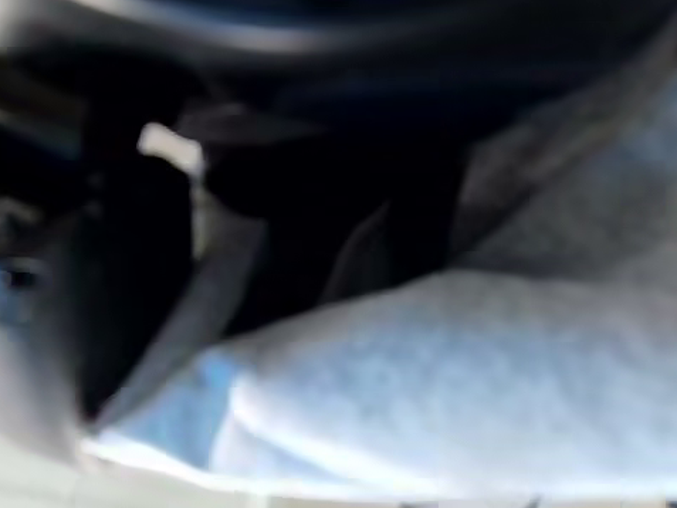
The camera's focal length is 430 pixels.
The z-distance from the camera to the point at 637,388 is 1.9 in.
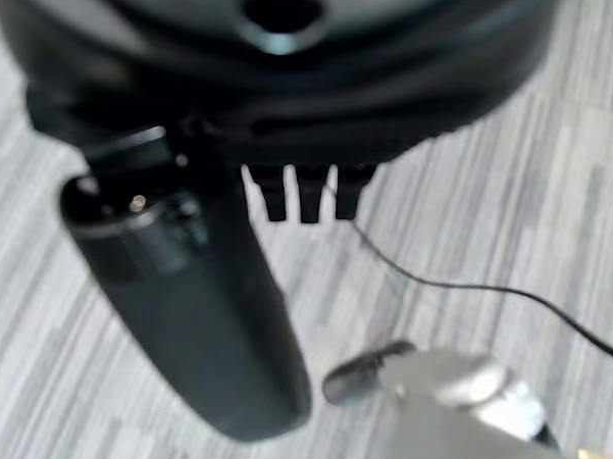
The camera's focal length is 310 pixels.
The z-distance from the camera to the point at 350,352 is 25.4 in.
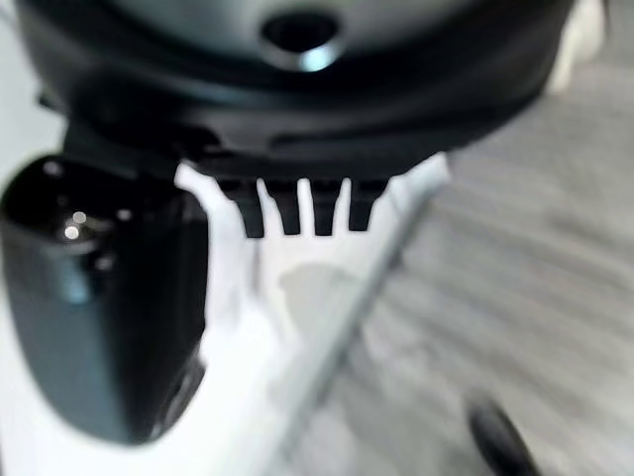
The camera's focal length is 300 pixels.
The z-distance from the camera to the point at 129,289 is 2.5 in.
